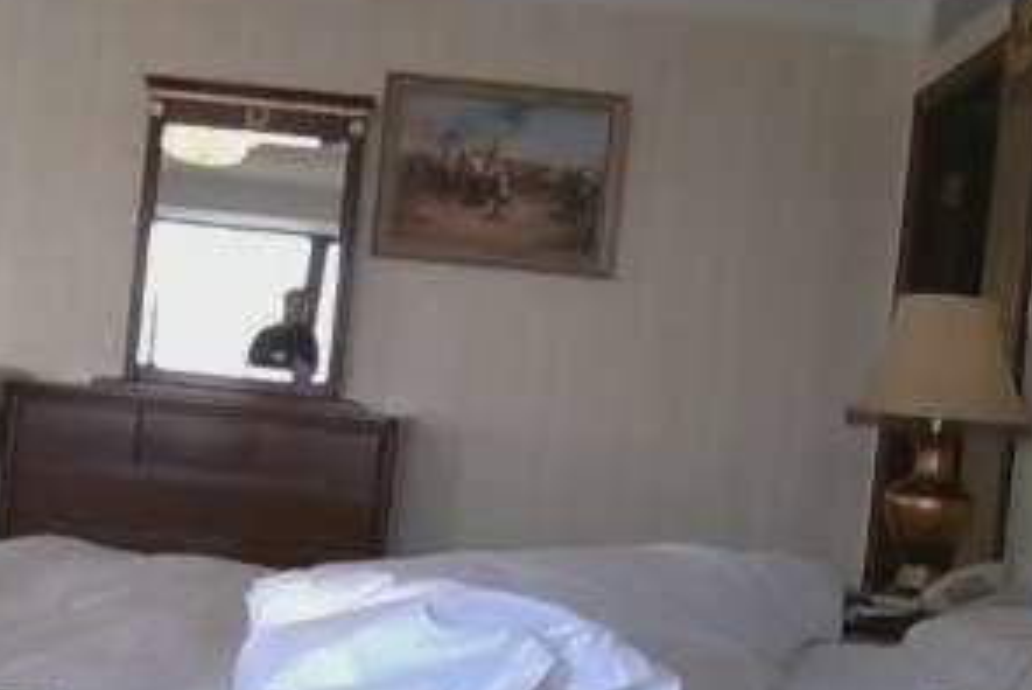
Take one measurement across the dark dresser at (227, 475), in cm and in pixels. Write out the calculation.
Real size ~ 111.6 cm
Edge pixels: (3, 456), (390, 490)
Size in pixels = sqrt((390 - 3)**2 + (490 - 456)**2) = 388 px
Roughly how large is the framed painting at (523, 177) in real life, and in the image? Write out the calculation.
Real size ~ 74.6 cm
Edge pixels: (384, 164), (618, 186)
Size in pixels = sqrt((618 - 384)**2 + (186 - 164)**2) = 235 px
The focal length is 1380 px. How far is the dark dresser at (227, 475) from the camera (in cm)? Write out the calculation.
Distance = focal length * real size / size in pixels = 1380 * 111.6 / 388 = 396.9 cm
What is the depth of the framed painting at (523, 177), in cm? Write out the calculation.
Distance = focal length * real size / size in pixels = 1380 * 74.6 / 235 = 438.1 cm
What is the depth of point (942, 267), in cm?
421.2
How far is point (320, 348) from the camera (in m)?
4.380
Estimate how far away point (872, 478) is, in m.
4.429
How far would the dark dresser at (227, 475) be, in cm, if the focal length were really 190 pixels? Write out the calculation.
Distance = focal length * real size / size in pixels = 190 * 111.6 / 388 = 54.6 cm
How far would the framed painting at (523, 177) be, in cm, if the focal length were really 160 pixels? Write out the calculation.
Distance = focal length * real size / size in pixels = 160 * 74.6 / 235 = 50.8 cm
